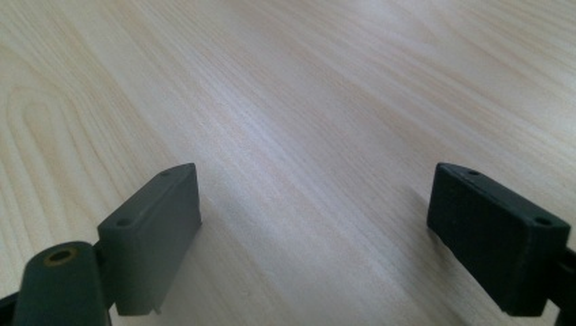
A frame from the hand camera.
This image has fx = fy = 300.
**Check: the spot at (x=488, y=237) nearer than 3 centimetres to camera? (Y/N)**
N.

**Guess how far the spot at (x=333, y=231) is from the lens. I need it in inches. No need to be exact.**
4 inches.

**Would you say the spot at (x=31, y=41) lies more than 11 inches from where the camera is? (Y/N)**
N.

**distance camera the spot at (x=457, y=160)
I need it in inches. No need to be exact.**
4 inches.

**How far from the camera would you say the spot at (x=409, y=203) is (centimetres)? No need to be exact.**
11 centimetres.

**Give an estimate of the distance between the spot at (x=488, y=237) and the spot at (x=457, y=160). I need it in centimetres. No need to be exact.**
5 centimetres.

